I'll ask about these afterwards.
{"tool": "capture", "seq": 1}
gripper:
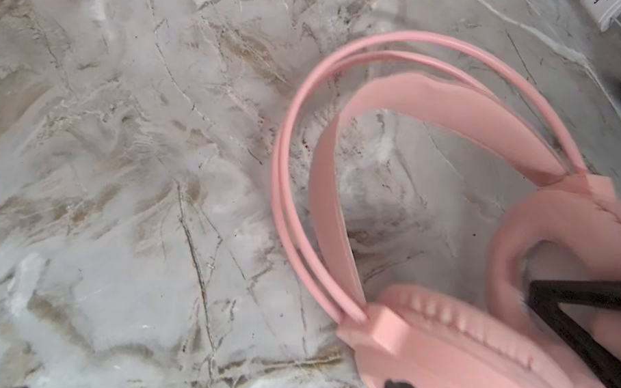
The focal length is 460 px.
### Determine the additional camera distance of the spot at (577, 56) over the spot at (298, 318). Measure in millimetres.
About 192 millimeters.

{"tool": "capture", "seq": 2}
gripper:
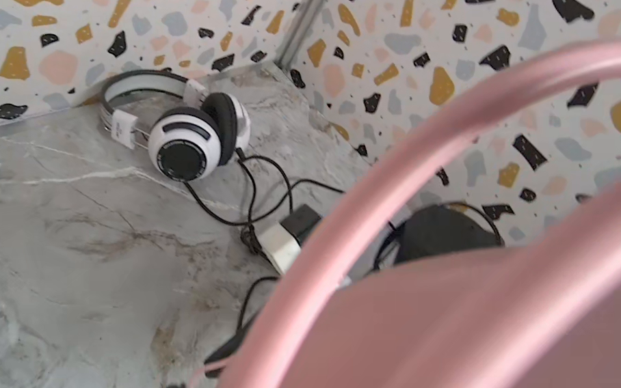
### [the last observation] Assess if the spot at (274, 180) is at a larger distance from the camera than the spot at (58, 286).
Yes.

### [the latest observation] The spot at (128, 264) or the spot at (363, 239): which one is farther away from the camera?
The spot at (128, 264).

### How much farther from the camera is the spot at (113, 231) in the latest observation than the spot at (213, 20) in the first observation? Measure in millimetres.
232 millimeters.

